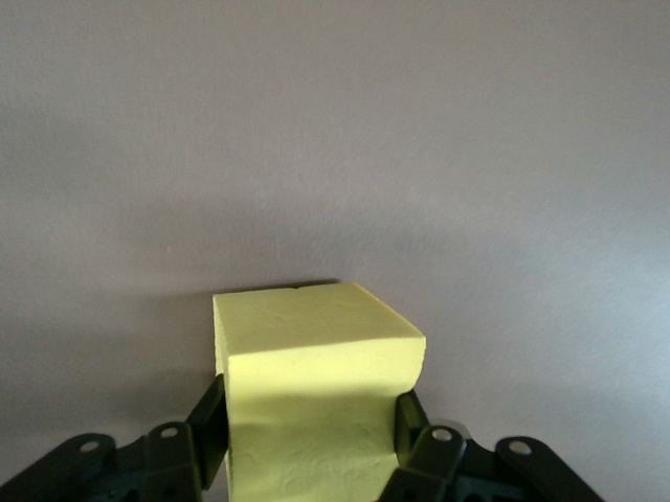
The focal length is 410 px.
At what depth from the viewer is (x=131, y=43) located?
0.460 ft

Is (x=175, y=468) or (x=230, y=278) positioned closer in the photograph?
(x=175, y=468)

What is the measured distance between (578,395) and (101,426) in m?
0.288

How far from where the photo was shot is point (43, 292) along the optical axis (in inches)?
5.63

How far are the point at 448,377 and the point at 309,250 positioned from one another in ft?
0.369

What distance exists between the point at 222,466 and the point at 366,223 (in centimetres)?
12.8

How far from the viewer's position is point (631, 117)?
24.9 cm

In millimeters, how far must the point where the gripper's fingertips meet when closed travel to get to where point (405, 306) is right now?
71

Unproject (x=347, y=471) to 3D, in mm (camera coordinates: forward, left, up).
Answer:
(132, -3, -71)

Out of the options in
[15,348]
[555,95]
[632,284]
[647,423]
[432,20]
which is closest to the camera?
[15,348]

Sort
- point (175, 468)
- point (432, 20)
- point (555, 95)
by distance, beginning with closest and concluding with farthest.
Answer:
1. point (175, 468)
2. point (432, 20)
3. point (555, 95)

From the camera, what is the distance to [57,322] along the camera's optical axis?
5.75 inches

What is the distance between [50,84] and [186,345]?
105mm

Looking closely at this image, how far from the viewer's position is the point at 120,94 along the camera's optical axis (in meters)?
0.142

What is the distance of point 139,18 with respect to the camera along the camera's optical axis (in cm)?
14.0

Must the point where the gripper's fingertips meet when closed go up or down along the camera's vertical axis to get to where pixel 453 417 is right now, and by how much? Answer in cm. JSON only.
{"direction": "down", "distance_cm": 3.2}

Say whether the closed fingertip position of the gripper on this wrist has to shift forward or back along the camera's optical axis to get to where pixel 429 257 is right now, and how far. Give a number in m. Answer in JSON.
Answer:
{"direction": "forward", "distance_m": 0.043}

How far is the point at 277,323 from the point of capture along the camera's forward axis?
13.4 centimetres

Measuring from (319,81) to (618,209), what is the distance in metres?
0.214

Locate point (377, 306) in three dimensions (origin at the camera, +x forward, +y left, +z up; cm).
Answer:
(15.4, -1.5, -2.0)

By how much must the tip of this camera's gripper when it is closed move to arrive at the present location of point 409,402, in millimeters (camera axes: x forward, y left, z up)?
(-29, -34, 13)

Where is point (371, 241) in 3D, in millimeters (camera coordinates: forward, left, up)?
(192, -15, 7)

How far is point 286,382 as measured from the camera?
0.118 m

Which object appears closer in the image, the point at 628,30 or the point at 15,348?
the point at 15,348

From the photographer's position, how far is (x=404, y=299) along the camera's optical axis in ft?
0.675

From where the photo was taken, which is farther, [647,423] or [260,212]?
[647,423]

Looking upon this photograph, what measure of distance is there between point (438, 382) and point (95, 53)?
0.704 feet
